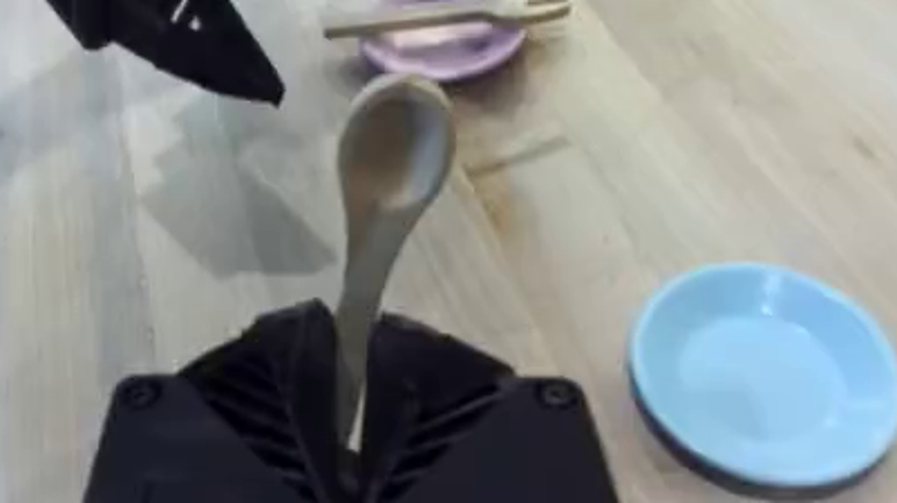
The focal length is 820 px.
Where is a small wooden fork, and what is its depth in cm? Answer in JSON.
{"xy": [526, 3], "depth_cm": 37.1}
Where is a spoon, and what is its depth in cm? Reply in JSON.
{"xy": [399, 137], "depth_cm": 17.4}
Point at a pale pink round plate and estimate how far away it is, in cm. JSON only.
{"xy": [448, 54], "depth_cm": 37.5}
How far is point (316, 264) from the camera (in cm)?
32.2
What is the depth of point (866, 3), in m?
0.366
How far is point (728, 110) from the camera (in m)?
0.339
